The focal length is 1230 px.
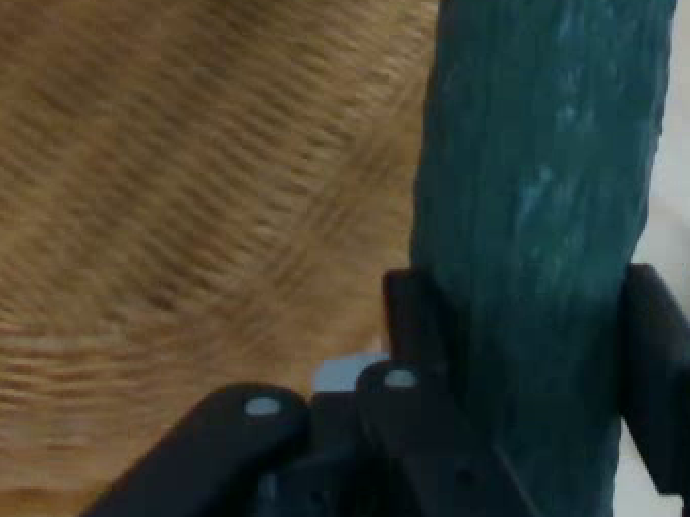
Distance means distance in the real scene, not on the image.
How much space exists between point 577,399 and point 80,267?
23.8cm

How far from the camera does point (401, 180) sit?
0.385 meters

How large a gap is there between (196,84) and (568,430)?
237 millimetres

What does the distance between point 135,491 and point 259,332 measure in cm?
25.7

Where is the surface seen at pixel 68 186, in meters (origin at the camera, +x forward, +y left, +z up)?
(0.388, 0.088, 0.023)

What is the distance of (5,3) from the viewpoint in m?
0.390

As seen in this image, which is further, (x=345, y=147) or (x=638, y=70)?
(x=345, y=147)

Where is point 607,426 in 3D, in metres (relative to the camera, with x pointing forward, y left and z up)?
(0.184, -0.039, -0.025)

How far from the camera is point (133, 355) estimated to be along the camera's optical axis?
38.6 centimetres

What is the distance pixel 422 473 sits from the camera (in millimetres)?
121

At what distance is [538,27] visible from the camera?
0.169 meters

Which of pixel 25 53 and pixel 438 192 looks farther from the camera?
pixel 25 53

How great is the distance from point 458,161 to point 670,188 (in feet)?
0.748

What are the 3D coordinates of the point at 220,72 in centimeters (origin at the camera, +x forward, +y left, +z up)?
(38.9, 4.0, 6.0)

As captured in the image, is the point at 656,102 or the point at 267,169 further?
the point at 267,169

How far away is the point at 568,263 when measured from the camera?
17.6cm

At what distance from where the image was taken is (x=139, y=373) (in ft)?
1.264

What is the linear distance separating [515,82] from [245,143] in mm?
224

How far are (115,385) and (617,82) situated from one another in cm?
24.9

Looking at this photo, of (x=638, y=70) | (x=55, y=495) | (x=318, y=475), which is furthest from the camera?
(x=55, y=495)

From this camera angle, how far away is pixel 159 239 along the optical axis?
38.7 cm

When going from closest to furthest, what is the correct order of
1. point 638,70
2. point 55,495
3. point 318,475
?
point 318,475 < point 638,70 < point 55,495

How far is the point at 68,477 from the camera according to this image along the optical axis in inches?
14.95
